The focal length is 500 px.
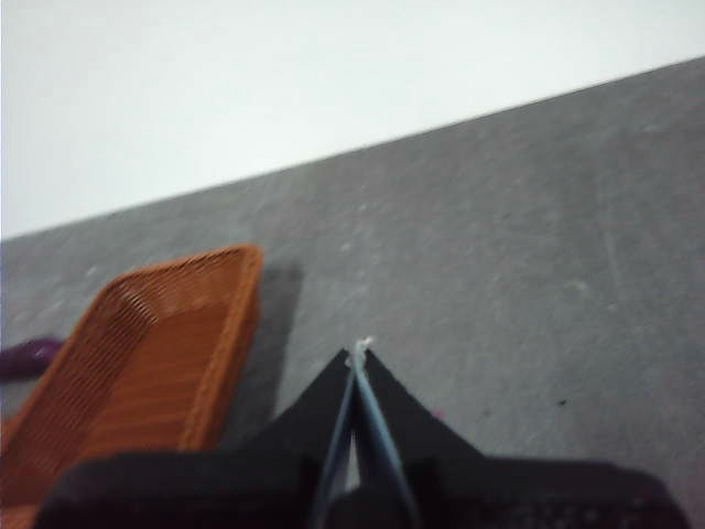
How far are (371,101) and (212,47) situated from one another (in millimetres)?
242

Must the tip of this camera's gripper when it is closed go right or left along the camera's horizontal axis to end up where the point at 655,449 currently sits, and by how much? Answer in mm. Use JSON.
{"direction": "right", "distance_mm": 183}

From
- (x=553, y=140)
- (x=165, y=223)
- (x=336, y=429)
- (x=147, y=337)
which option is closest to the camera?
(x=336, y=429)

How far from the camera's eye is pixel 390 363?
422 mm

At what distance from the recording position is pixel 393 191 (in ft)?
2.129

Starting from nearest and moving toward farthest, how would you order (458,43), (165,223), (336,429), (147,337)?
1. (336,429)
2. (147,337)
3. (458,43)
4. (165,223)

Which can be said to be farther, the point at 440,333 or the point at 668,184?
the point at 668,184

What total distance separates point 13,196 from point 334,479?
40.32 inches

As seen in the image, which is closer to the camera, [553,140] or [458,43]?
[553,140]

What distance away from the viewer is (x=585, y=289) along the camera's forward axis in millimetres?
426

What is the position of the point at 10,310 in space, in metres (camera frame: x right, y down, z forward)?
(-0.495, 0.067, 0.703)

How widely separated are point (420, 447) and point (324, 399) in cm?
2.3

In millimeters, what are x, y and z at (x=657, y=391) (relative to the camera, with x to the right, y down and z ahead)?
(200, 87, 338)

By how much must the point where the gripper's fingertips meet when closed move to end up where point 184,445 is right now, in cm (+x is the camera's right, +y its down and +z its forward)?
(-12.1, 10.0, 21.0)

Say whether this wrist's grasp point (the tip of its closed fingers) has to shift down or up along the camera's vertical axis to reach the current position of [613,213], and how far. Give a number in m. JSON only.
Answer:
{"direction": "up", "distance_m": 0.075}

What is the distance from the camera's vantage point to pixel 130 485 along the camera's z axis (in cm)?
5.3

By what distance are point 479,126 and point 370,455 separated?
27.25 inches

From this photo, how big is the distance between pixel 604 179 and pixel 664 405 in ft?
0.928

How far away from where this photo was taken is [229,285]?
54.2cm

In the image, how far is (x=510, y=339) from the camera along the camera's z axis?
0.407m

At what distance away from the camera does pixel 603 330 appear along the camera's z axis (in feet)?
1.274

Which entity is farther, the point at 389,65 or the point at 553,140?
the point at 389,65

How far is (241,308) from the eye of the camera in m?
0.445

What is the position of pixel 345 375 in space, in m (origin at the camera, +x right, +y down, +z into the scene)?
(-0.004, 0.025, 0.109)

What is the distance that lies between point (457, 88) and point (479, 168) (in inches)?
6.66

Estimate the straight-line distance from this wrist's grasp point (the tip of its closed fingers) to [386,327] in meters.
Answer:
0.324

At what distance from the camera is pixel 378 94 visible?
0.742m
